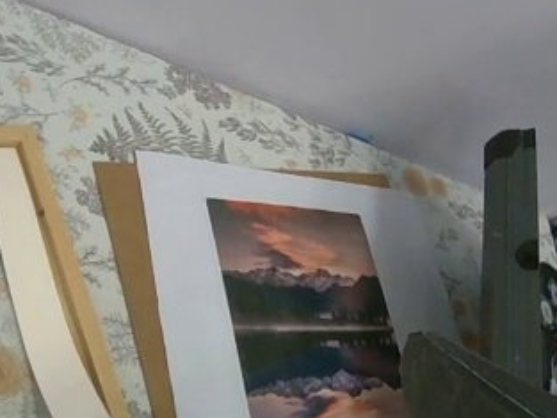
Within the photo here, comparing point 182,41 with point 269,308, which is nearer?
point 269,308

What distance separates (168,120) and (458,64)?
31.8 cm

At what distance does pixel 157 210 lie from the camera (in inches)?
27.16

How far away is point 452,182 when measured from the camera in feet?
3.29

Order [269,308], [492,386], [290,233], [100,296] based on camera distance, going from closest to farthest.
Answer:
[492,386]
[100,296]
[269,308]
[290,233]

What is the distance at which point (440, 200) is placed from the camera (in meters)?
0.96

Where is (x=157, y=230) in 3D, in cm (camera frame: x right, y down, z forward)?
(-11.0, 1.9, 67.9)

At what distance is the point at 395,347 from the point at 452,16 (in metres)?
0.33

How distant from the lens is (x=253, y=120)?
2.727 ft

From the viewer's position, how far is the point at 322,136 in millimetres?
890

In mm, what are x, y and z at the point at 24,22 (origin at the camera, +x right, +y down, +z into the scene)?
(-240, -175, 703)

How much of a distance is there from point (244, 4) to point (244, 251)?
0.778 feet

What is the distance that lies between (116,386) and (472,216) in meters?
0.56

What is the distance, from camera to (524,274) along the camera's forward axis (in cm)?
66.6

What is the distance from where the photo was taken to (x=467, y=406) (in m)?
0.12

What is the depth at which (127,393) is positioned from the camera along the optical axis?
1.926ft

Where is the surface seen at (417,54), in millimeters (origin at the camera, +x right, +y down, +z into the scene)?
(141, -160, 824)

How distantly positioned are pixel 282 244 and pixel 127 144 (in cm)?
18.1

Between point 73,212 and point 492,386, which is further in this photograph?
point 73,212

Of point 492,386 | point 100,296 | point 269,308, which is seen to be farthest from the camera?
point 269,308

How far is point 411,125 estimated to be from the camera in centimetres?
92.8

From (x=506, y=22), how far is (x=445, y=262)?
10.82 inches
